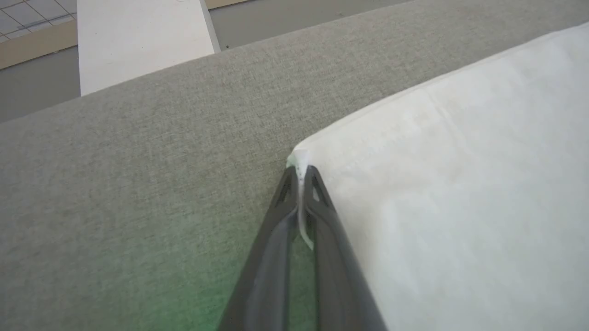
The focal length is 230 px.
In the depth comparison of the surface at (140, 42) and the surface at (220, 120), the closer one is the surface at (220, 120).
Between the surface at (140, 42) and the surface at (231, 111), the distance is fourteen inches.
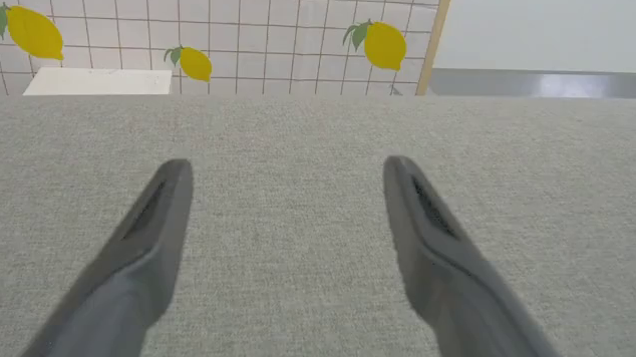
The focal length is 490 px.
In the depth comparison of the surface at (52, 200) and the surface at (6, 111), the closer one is the surface at (52, 200).
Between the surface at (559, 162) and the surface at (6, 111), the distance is fourteen inches.
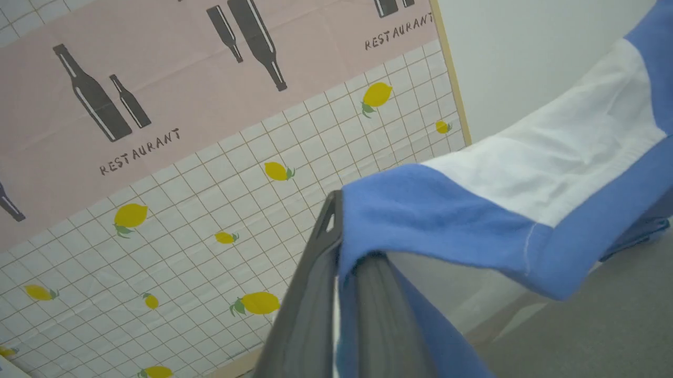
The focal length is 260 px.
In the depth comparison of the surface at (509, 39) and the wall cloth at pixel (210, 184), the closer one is the wall cloth at pixel (210, 184).
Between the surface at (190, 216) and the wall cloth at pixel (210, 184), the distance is three inches.
